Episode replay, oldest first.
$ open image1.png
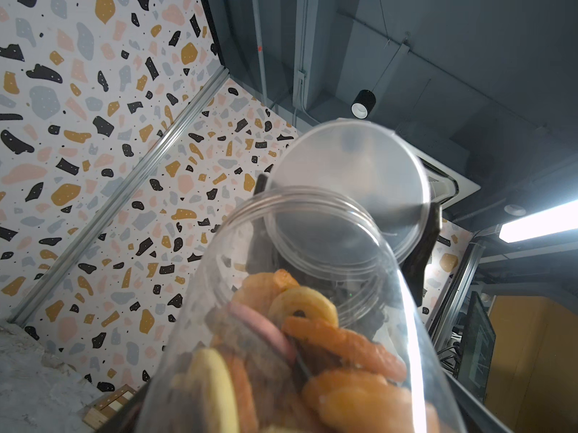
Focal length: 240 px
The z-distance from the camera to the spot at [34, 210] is 23.6 inches.
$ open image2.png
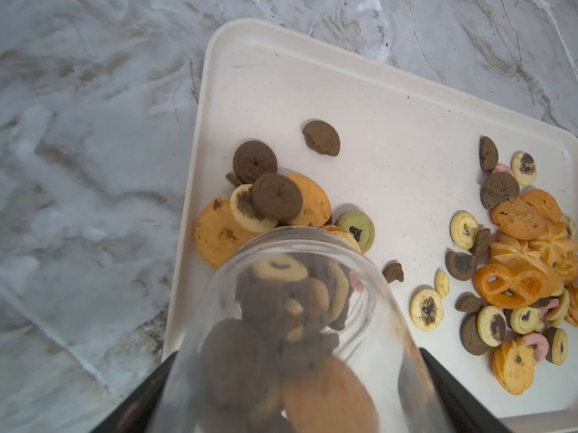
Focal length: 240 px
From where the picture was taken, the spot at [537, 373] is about 8.1 inches away.
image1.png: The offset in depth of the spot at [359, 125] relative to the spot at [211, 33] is -25.7 inches.
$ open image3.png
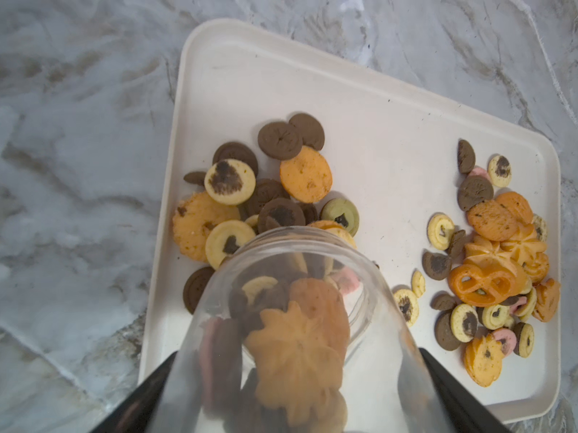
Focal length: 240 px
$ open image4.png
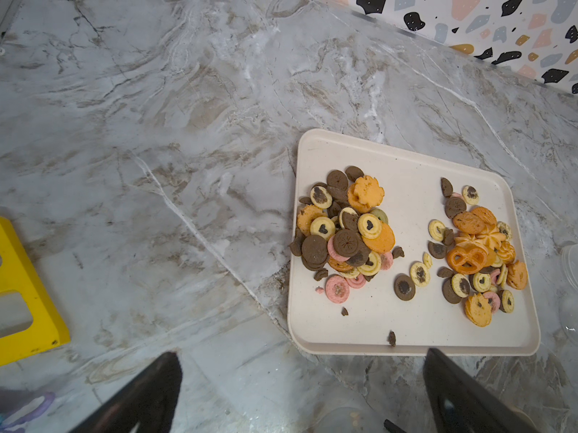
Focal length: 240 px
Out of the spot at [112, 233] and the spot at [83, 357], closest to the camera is the spot at [83, 357].
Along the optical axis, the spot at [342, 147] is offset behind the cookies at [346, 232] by 3.1 inches.
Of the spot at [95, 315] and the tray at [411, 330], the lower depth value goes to the spot at [95, 315].
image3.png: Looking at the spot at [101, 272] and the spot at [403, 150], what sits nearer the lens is the spot at [101, 272].
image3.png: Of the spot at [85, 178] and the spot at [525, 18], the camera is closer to the spot at [85, 178].
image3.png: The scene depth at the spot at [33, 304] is 5.4 inches.
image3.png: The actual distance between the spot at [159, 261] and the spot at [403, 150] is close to 8.0 inches.
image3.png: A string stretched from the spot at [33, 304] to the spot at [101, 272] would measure 1.3 inches.
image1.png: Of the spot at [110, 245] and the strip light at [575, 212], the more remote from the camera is the spot at [110, 245].
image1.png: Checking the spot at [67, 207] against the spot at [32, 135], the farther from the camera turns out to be the spot at [67, 207].
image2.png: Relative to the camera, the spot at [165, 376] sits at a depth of 3.2 inches.
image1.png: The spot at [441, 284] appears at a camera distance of 29.5 inches.
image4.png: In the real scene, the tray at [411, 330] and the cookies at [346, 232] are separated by 5.9 inches, point to point.
